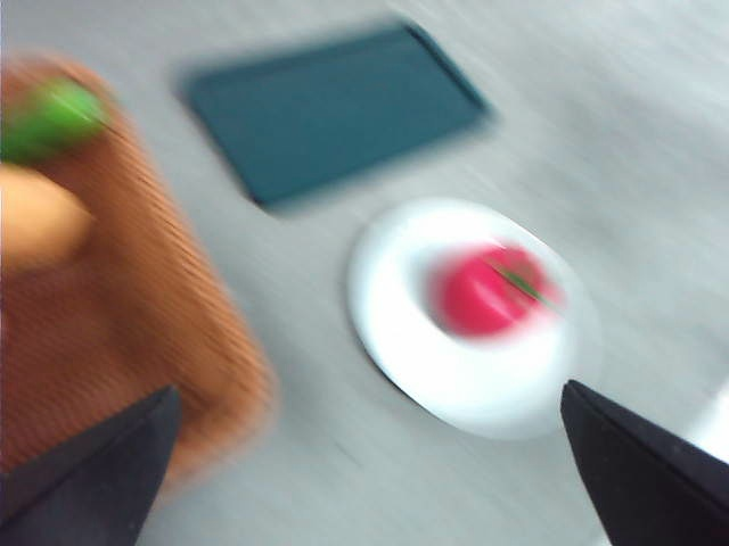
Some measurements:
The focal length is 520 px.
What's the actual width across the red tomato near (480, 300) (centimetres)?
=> around 5.7 centimetres
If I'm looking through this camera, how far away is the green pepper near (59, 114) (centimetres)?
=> around 31.7 centimetres
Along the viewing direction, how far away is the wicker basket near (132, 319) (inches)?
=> around 13.0 inches
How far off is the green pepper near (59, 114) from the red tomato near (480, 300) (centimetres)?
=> around 28.9 centimetres
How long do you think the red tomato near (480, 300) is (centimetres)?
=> around 8.0 centimetres
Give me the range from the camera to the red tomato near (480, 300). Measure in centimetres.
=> around 34.8 centimetres
